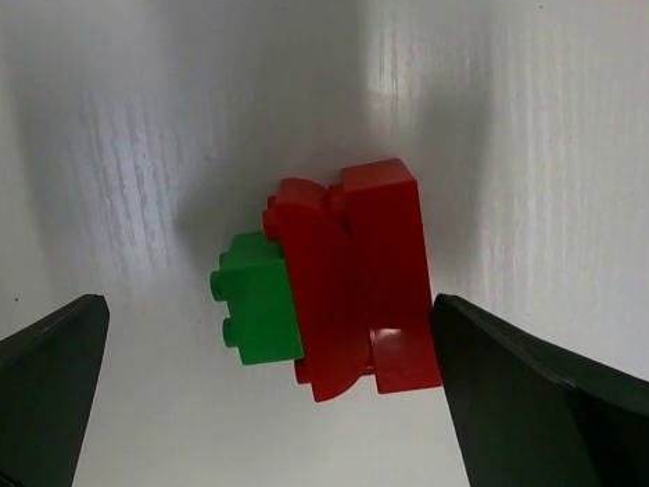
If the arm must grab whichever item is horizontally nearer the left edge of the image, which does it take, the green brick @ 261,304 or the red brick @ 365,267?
The green brick
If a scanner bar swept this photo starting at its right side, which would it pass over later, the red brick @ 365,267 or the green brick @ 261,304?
The green brick
